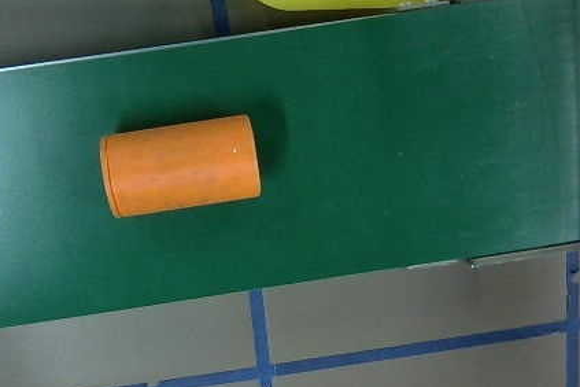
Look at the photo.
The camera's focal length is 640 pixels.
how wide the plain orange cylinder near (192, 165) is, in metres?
0.044 metres
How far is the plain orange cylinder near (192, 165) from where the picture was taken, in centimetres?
32.8 centimetres
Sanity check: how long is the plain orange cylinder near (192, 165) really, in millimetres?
79 millimetres
